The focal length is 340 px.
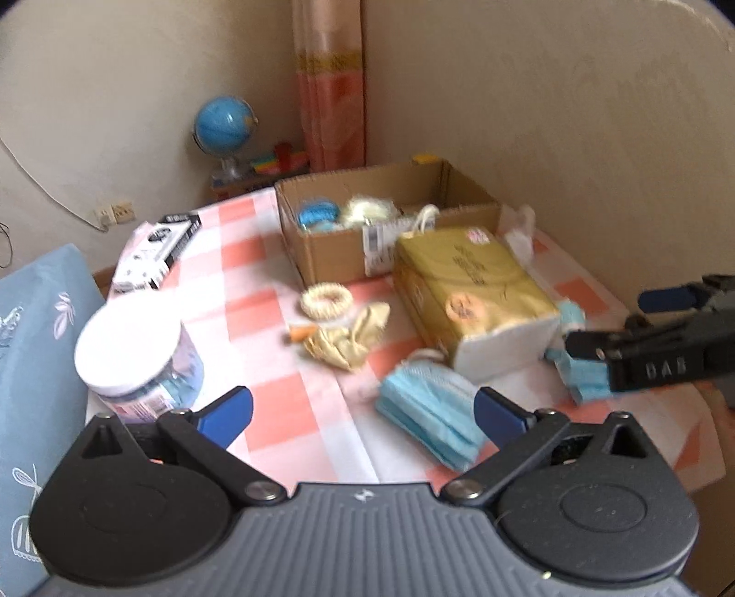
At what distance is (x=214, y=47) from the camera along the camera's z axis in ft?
2.766

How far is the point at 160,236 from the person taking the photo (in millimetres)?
405

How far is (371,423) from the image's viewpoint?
241mm

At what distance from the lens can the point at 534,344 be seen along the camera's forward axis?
250 millimetres

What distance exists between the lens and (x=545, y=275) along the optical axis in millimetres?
357

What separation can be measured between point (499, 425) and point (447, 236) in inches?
8.85

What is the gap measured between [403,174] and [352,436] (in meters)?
0.338

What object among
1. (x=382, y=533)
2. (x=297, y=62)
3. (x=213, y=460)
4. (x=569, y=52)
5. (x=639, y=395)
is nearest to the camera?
(x=382, y=533)

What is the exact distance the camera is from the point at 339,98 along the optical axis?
0.791 m

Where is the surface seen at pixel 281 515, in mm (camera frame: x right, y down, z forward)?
(-14, 36, 51)

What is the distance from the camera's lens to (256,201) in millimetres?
492

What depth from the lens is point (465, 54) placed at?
0.437 m

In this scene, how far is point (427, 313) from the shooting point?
271 millimetres

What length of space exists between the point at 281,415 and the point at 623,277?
397 mm

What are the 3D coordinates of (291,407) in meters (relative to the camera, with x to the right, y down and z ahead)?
(-0.056, 0.075, 0.252)

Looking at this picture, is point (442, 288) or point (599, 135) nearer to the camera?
point (442, 288)

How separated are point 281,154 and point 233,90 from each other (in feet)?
1.040

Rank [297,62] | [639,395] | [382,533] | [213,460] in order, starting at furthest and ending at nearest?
1. [297,62]
2. [639,395]
3. [213,460]
4. [382,533]

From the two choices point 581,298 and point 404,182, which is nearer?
point 581,298

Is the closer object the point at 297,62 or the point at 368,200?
the point at 368,200

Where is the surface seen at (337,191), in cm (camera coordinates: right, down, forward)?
(-3.4, -14.9, 41.5)

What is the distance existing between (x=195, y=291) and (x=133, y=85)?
107.5cm

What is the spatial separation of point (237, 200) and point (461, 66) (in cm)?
44.0
